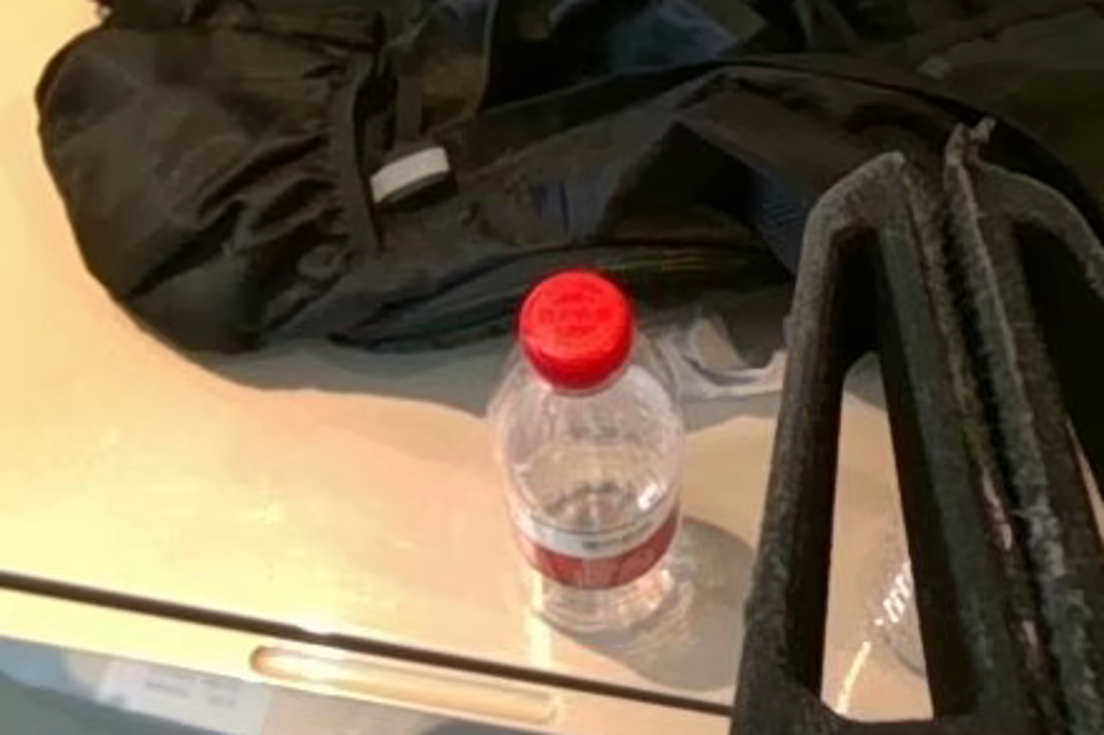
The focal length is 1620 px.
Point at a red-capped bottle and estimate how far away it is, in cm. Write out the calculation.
Location: (585, 410)
Opposite edges: (504, 473), (683, 434)
Size in pixels = sqrt((683 - 504)**2 + (473 - 434)**2) = 183 px
Actual size ~ 5.7 cm
Depth = focal length * actual size / size in pixels = 1620 * 5.7 / 183 = 50.5 cm
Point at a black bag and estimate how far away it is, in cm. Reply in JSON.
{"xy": [395, 116], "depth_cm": 63.2}
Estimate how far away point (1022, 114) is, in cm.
61.4
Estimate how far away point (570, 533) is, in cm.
51.8
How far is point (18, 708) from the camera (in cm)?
75.7
